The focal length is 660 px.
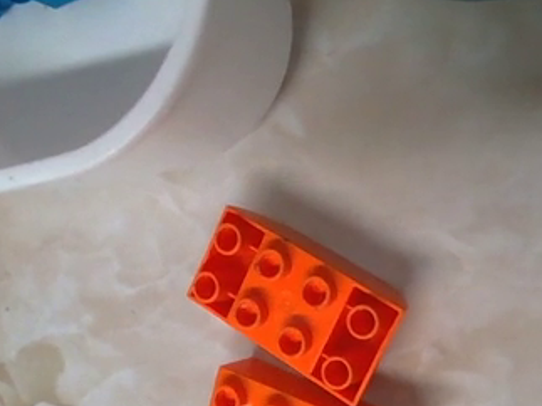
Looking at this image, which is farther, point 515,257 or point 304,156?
point 304,156

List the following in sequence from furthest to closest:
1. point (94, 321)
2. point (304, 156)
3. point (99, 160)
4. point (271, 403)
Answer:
1. point (94, 321)
2. point (304, 156)
3. point (271, 403)
4. point (99, 160)

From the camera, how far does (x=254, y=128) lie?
0.711ft

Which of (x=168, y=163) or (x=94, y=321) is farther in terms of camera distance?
(x=94, y=321)

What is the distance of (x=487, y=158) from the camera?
0.598ft

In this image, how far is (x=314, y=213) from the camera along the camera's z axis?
0.208 m

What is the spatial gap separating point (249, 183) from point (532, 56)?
95 mm

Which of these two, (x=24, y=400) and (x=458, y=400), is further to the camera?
(x=24, y=400)

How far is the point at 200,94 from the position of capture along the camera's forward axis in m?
0.169

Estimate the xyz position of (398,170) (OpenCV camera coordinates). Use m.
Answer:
(0.038, -0.010, 0.195)

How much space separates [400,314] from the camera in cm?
17.3

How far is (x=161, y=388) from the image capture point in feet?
0.762

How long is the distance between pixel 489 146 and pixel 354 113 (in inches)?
1.68

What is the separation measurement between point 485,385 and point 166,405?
0.112m

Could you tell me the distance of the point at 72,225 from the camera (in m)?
0.256

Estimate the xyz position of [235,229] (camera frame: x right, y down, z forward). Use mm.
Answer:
(-10, 8, 196)

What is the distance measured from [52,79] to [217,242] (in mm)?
105

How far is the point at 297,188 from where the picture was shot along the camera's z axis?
21.1 cm

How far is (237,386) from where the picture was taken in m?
0.194

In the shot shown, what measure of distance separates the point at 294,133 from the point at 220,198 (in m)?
0.034

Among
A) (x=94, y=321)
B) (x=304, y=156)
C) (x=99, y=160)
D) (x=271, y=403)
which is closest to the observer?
(x=99, y=160)

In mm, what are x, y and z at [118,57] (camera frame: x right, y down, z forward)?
(-53, -50, 246)

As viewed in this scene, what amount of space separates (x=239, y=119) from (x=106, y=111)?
6.7cm
